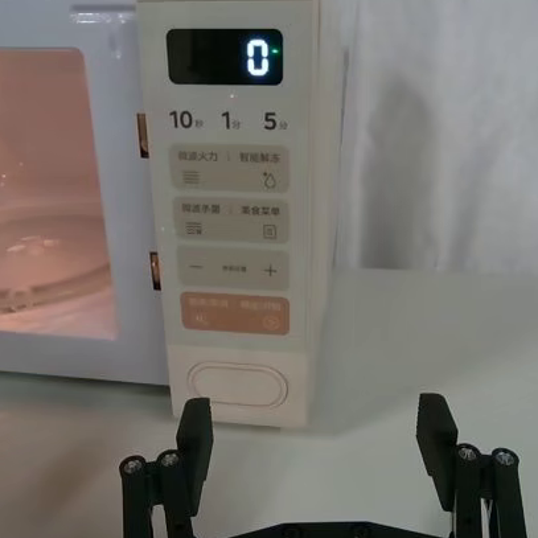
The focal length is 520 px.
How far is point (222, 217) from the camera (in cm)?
26.0
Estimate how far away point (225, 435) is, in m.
0.317
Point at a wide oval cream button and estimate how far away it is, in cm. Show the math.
Location: (241, 384)
Endpoints: (189, 381), (288, 388)
Size in the image = sqrt((288 - 189)^2 + (388 - 381)^2) = 99 px
Physical size ≈ 5.7 cm
Distance = focal length * physical size / size in the image = 520 * 5.7 / 99 = 29.9 cm
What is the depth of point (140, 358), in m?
0.298
